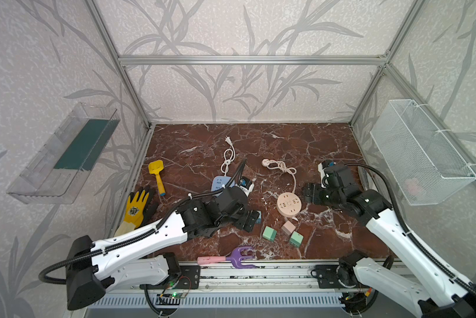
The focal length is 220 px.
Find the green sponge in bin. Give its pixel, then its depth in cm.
(86, 148), 65.4 cm
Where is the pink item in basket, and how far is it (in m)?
(411, 184), 0.761 m
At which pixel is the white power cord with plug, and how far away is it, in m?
(229, 154), 1.095 m
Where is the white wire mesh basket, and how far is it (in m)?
(416, 173), 0.800 m
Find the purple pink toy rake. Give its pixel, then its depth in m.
(236, 257), 0.782 m
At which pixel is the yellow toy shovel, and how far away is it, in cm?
(155, 167), 102.8 cm
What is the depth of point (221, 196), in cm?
54.5
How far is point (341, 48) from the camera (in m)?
0.95
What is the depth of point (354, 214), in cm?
52.8
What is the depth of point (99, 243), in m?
0.43
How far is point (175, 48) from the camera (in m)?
0.95
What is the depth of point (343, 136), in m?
1.18
